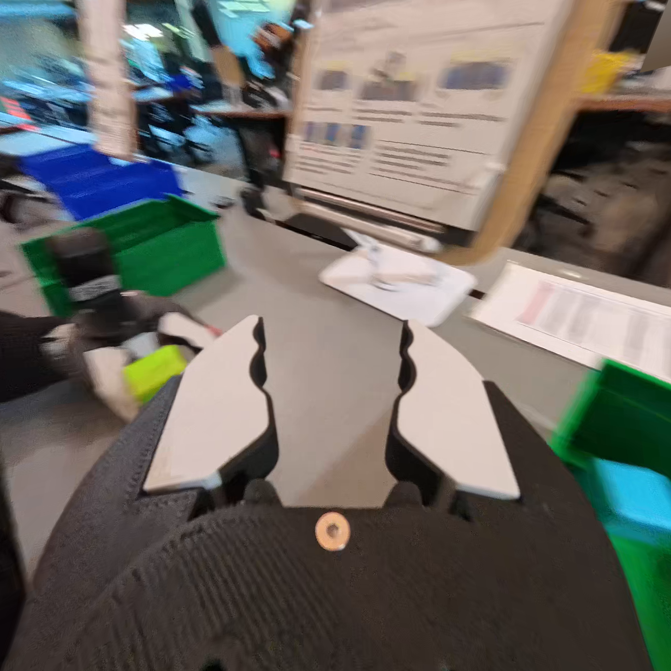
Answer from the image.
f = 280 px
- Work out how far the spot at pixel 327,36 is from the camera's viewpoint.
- about 13.5 in
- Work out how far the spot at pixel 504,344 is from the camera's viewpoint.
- about 15.0 in
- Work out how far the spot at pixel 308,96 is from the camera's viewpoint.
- about 14.7 in
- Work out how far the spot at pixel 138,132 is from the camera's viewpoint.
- about 149.9 in
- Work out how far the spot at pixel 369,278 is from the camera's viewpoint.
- about 20.0 in
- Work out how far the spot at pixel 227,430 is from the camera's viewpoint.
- about 2.9 in
